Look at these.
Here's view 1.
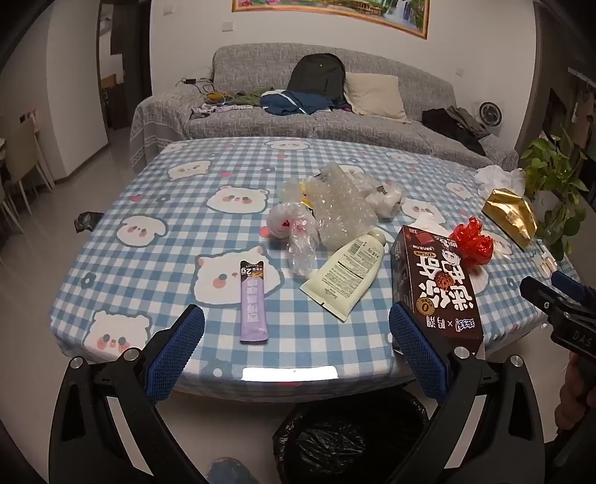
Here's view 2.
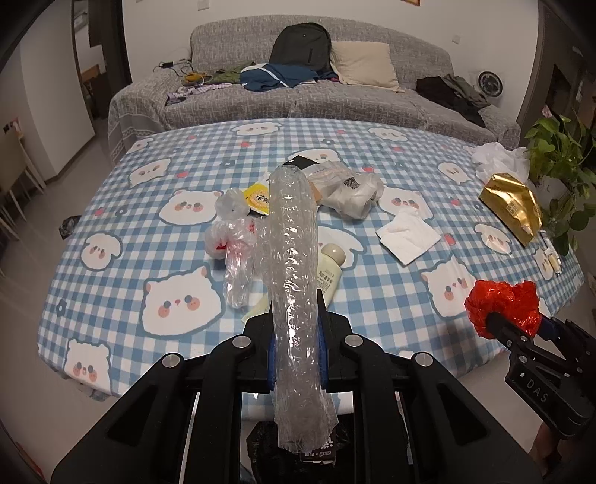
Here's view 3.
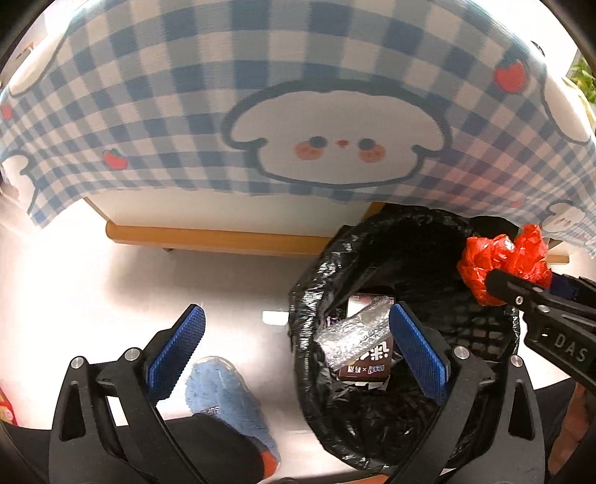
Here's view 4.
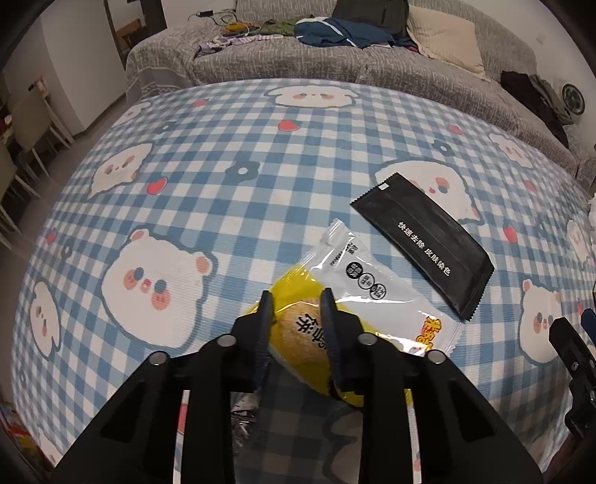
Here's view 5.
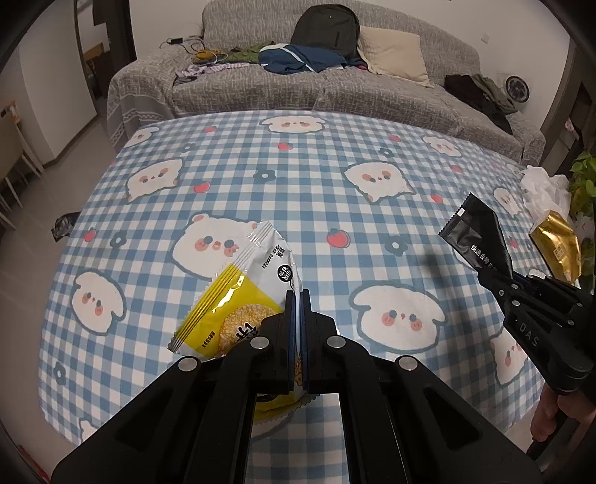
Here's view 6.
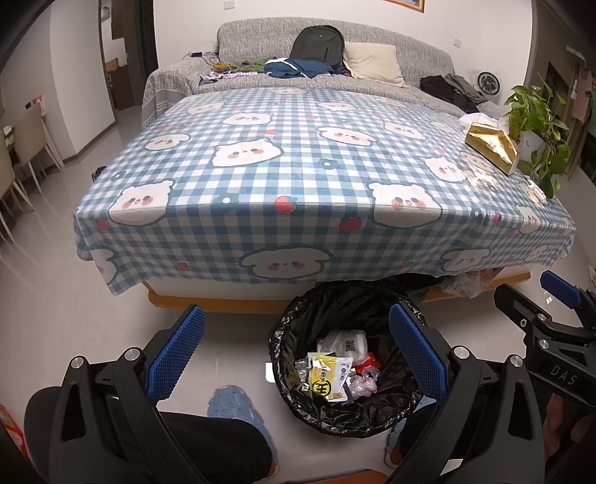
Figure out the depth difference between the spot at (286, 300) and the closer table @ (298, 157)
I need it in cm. 15.2 cm more distance.
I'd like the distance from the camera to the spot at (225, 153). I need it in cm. Looks like 31.4 cm.
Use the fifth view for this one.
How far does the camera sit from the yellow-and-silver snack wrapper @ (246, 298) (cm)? 11.1 cm from the camera.
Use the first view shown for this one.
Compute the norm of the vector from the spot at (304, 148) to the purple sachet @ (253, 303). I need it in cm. That's roughly 45.6 cm.
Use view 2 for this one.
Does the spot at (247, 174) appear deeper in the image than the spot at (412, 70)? no
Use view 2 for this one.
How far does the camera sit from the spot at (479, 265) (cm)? 26.8 cm.
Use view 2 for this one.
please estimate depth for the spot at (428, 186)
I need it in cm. Approximately 37.5 cm.
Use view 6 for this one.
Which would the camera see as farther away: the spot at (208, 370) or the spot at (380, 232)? It's the spot at (208, 370).
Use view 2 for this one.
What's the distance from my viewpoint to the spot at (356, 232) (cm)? I'd say 29.7 cm.
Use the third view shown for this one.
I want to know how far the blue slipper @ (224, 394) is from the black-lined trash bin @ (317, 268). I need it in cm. They're about 29.6 cm apart.
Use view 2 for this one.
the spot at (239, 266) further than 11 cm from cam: yes
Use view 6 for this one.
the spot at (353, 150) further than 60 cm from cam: no
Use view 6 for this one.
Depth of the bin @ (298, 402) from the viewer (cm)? About 27.7 cm.
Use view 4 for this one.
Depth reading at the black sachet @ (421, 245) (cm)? The black sachet @ (421, 245) sits about 14.2 cm away.
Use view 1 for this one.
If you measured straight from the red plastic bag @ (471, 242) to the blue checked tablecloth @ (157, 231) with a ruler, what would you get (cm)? It's about 46.4 cm.
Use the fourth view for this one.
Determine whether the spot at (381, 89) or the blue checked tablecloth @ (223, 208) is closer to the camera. The blue checked tablecloth @ (223, 208), by the look of it.
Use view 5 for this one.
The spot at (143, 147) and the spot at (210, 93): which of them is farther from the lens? the spot at (210, 93)
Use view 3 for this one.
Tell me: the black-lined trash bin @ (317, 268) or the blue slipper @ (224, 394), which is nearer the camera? The black-lined trash bin.
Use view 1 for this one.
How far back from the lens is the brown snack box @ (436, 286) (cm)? Close to 20.5 cm.
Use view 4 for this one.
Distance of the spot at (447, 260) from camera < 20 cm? yes
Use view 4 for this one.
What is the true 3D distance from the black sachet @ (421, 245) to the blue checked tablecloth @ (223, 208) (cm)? The distance is about 14.5 cm.
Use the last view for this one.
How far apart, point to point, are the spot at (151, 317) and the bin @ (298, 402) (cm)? About 57.0 cm apart.
